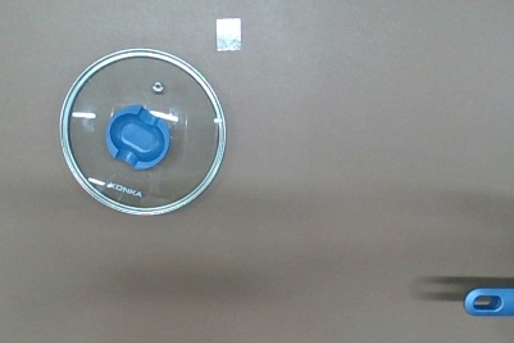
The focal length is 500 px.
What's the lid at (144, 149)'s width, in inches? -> 6.8 inches.
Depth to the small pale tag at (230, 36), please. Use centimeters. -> 50.6 centimeters.
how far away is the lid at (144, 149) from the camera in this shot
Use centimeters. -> 47.7 centimeters.
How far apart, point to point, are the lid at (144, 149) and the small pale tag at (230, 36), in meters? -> 0.149 meters.
